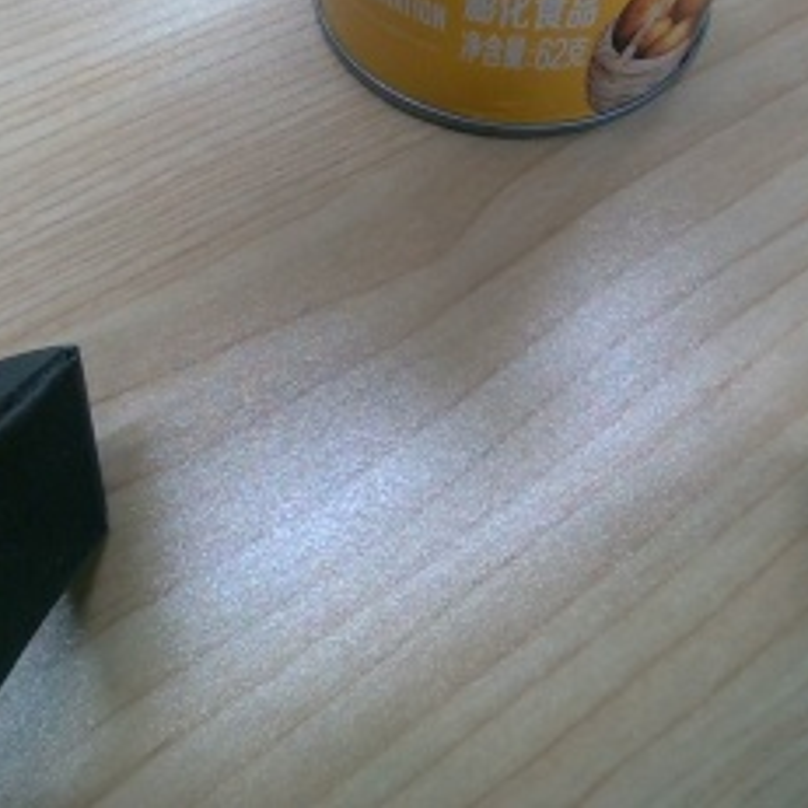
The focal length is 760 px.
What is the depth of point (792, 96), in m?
0.125
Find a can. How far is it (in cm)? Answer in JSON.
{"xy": [512, 50], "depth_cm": 10.7}
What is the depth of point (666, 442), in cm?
10.1
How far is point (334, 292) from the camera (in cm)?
11.0
